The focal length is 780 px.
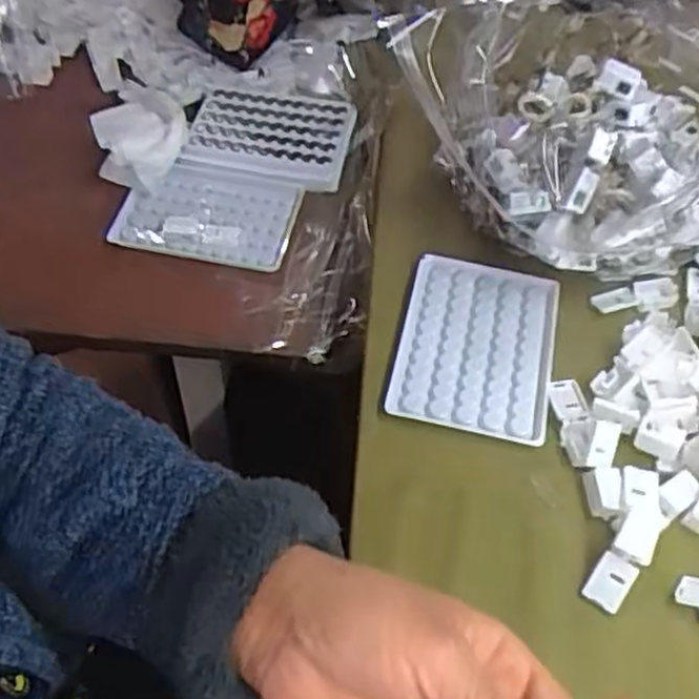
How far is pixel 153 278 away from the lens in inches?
23.08

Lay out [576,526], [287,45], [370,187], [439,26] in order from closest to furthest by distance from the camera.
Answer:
[576,526] < [439,26] < [370,187] < [287,45]

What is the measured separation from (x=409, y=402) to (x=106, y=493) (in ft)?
0.618

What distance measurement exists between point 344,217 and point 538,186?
0.613 ft

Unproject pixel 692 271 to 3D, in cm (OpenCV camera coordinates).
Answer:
(23.0, -5.2, 52.1)

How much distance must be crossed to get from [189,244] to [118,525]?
0.295m

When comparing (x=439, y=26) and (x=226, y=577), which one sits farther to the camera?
(x=439, y=26)

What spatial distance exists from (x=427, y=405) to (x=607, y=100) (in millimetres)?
224

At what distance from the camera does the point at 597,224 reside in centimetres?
47.4

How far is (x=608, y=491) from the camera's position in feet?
1.394

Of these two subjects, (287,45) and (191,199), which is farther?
(287,45)

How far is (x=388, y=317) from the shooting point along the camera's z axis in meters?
0.501

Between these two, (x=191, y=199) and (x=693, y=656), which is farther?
(x=191, y=199)

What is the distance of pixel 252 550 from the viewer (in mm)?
288

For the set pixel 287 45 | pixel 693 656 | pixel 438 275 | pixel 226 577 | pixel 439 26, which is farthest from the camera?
pixel 287 45

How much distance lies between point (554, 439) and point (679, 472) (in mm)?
70

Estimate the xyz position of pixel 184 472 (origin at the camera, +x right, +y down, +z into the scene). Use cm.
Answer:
(-7.0, 5.3, 33.7)

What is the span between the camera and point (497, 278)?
1.699 feet

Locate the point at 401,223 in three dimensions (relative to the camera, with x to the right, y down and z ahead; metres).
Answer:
(0.037, -0.090, 0.563)

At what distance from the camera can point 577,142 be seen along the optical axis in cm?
47.0

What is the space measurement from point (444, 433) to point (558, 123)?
203 millimetres

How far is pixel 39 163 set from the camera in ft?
2.130

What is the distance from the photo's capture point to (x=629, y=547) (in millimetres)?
394
